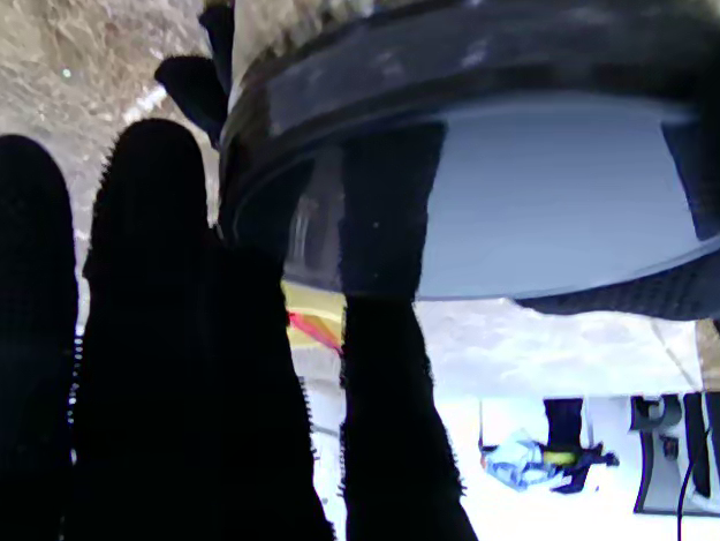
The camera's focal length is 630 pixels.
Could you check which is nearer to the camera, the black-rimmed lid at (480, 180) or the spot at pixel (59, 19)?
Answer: black-rimmed lid at (480, 180)
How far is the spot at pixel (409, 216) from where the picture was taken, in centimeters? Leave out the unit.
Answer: 10.8
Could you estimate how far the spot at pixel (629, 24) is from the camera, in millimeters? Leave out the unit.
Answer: 84
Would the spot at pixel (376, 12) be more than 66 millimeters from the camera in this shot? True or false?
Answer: True.
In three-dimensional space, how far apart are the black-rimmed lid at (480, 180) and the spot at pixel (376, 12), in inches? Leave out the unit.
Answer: 1.1
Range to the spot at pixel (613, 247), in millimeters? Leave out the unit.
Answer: 119
